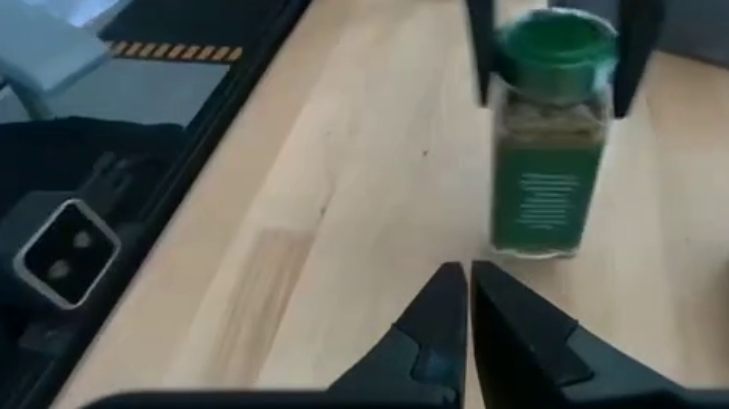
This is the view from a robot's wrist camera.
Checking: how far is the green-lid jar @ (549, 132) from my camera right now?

17.2 cm

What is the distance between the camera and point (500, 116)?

17.9 cm

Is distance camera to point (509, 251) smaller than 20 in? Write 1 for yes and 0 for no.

1

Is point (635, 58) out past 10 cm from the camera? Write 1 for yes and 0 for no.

1

